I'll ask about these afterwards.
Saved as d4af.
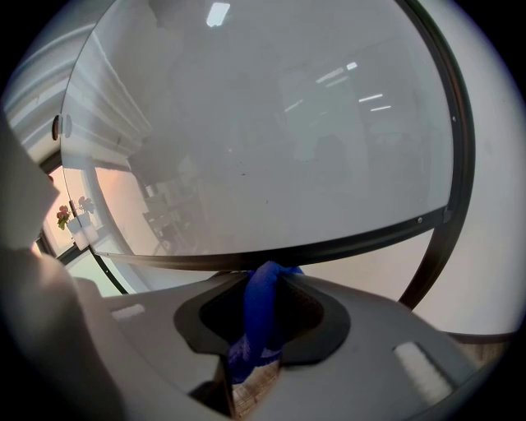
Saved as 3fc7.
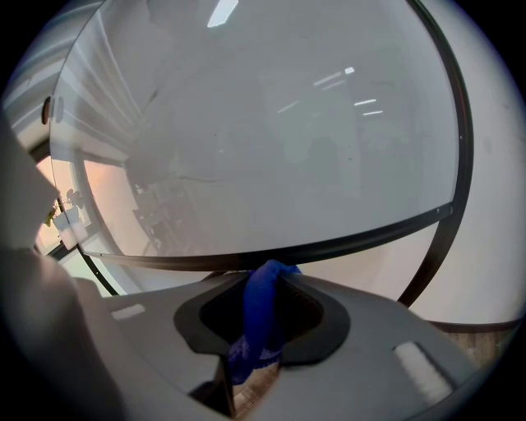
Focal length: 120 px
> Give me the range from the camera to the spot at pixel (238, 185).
About 0.079 m.
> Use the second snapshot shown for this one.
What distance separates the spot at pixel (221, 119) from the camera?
About 0.063 m.
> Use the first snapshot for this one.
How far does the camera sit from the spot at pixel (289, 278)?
About 0.085 m.
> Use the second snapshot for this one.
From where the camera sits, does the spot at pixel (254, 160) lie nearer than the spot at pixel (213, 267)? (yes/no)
Yes.
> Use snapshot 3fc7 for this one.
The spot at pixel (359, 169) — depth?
About 0.070 m.
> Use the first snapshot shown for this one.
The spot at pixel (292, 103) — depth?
About 0.056 m.
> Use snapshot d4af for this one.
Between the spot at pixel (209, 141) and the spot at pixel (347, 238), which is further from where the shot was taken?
The spot at pixel (347, 238).
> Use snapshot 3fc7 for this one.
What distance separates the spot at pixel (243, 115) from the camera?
About 0.062 m.
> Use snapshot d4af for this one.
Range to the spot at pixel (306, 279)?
About 0.079 m.
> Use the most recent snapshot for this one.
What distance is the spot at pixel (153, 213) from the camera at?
About 0.091 m.
